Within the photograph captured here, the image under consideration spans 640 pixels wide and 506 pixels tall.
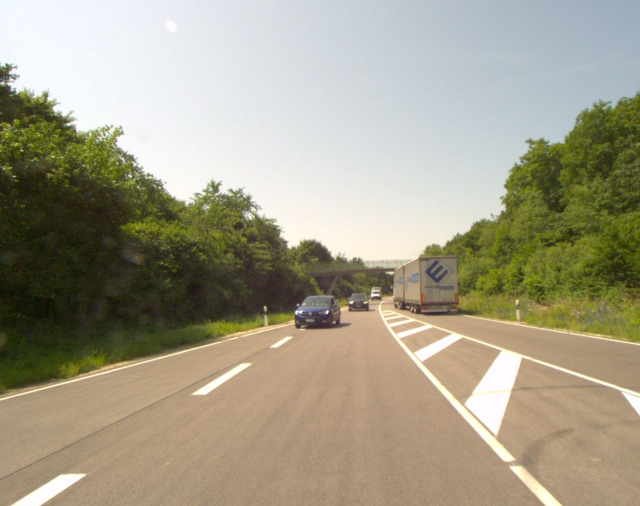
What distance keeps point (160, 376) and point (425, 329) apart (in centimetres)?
1201

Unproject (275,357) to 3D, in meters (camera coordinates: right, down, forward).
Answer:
(-1.17, 2.90, 11.43)

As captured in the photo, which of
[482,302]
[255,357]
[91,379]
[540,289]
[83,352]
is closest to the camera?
[91,379]

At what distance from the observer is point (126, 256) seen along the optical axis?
1756 centimetres

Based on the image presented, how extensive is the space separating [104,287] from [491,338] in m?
15.1

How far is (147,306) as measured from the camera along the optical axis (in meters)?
20.2

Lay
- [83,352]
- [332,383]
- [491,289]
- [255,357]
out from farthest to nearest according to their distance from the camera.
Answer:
[491,289]
[83,352]
[255,357]
[332,383]

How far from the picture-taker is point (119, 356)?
12.5m

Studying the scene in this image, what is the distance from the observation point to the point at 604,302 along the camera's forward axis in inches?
792

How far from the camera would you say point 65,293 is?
49.8ft

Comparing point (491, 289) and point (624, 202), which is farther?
point (491, 289)

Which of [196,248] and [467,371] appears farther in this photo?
[196,248]

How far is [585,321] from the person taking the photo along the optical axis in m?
17.6

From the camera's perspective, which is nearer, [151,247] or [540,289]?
[151,247]

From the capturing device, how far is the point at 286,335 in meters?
17.5

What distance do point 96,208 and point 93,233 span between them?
0.95 m

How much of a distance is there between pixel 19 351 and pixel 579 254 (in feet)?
90.8

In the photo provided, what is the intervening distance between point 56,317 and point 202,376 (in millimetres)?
9945

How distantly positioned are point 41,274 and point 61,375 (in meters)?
6.26

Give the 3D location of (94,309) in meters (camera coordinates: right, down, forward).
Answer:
(-9.17, 2.43, 17.82)

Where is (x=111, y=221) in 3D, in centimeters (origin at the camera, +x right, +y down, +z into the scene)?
(-796, -110, 1707)

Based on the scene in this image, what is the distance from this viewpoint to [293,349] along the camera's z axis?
1283cm

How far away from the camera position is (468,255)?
45.2 meters
